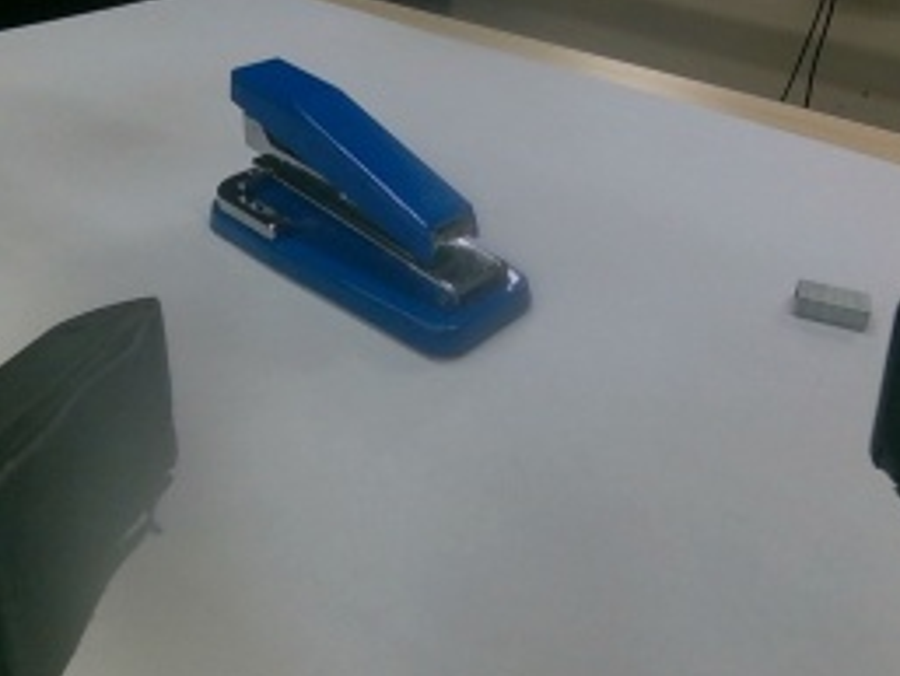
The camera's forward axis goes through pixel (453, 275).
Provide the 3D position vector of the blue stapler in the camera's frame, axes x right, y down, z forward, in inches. (-1.5, -0.8, 10.6)
